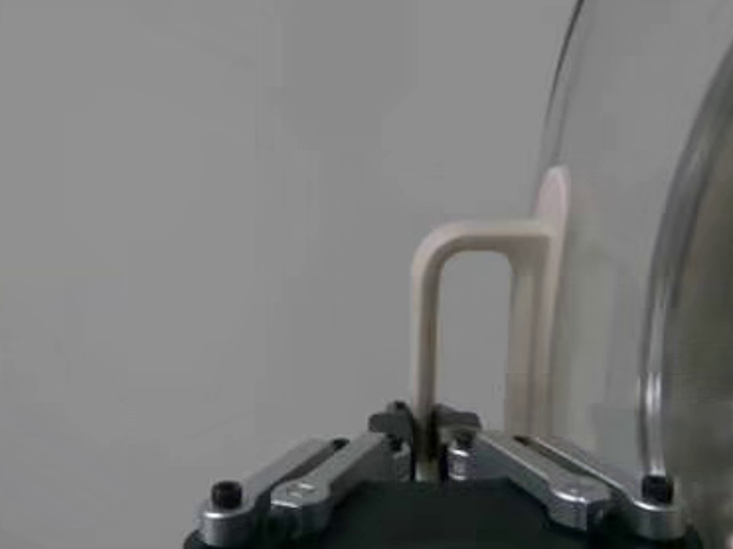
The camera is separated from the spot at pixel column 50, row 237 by 58 centimeters.
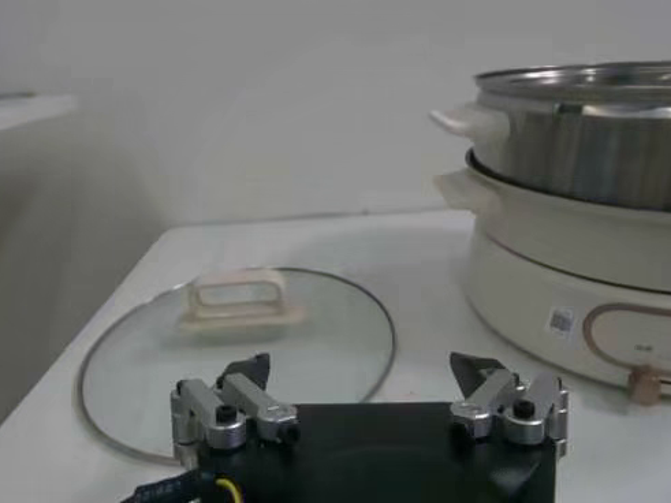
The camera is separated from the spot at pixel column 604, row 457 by 29 centimeters.
